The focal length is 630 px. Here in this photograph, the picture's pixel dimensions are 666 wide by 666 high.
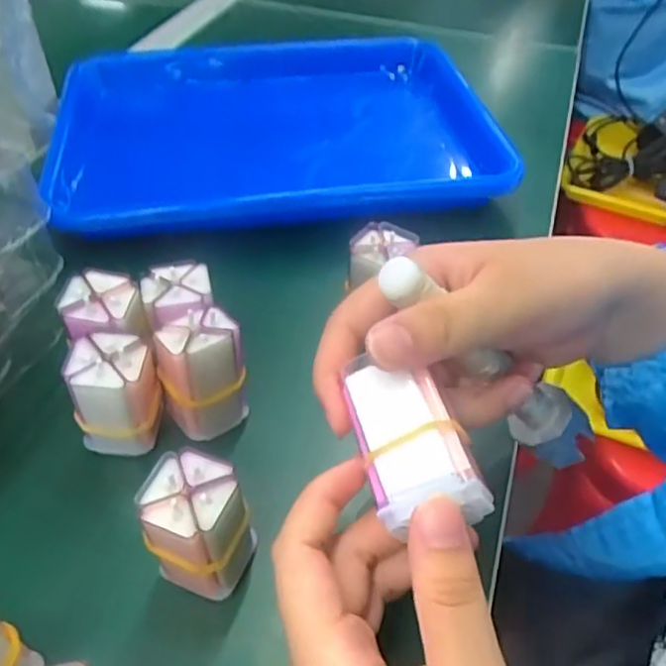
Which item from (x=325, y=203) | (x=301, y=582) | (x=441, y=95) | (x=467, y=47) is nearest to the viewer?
(x=301, y=582)

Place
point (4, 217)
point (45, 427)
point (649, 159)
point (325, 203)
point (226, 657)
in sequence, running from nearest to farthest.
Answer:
1. point (226, 657)
2. point (4, 217)
3. point (45, 427)
4. point (325, 203)
5. point (649, 159)

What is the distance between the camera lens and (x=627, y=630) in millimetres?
324

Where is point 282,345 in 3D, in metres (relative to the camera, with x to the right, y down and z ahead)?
(-0.036, 0.009, 0.454)

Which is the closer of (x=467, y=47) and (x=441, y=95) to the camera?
(x=441, y=95)

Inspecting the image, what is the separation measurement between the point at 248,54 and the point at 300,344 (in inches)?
11.18

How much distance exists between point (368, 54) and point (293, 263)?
256 millimetres

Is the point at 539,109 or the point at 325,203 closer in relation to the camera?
the point at 325,203

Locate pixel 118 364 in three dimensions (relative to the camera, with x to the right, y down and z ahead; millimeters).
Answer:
(-95, 14, 281)

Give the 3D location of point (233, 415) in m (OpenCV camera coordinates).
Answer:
(-0.051, 0.042, 0.323)

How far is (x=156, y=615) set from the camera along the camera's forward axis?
27.8cm

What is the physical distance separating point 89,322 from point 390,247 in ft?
0.517

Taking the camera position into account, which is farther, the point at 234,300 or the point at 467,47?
the point at 467,47

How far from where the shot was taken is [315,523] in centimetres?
20.4

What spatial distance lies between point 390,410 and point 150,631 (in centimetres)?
14.9

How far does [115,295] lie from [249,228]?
0.499 feet

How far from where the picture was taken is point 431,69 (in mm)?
579

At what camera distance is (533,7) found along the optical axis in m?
1.189

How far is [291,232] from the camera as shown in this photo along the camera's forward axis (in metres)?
0.446

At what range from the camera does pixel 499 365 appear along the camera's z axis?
25.8 centimetres

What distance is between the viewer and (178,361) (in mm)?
284

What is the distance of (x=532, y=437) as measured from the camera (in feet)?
0.958

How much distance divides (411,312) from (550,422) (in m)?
0.115
